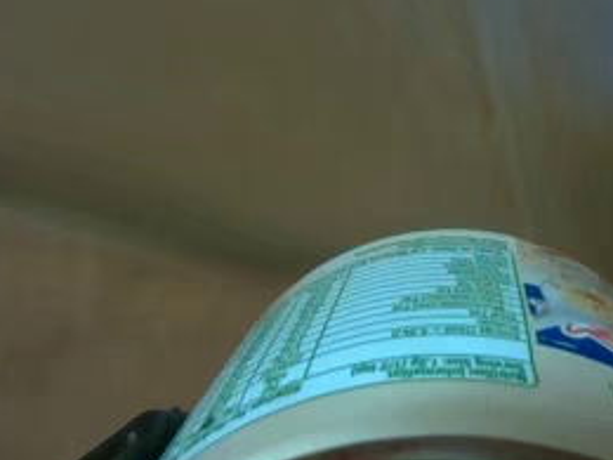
Operator: how far away is point <149, 126> from the camera in this shot
a. 74.4 centimeters
b. 15.6 centimeters
c. 34.1 centimeters
Robot: c. 34.1 centimeters
Operator: What's the distance from my viewpoint to point <78, 449>?
a. 56.0 centimeters
b. 37.3 centimeters
c. 83.8 centimeters
d. 125.6 centimeters
Robot: b. 37.3 centimeters
Operator: Quick sanity check: point <199, 284> more than 20 centimeters out from the camera?
a. No
b. Yes
Robot: b. Yes
Operator: How far is it from point <109, 196> over to point <86, 409>?
a. 39.6 centimeters
b. 76.1 centimeters
c. 20.6 centimeters
d. 10.7 centimeters
Robot: d. 10.7 centimeters
Operator: what is distance of point <86, 409> to the camera
a. 74.9 centimeters
b. 38.5 centimeters
c. 19.8 centimeters
d. 10.2 centimeters
Robot: b. 38.5 centimeters
Operator: Estimate the distance between the camera and point <255, 8>.
a. 100.7 centimeters
b. 49.7 centimeters
c. 24.5 centimeters
Robot: c. 24.5 centimeters
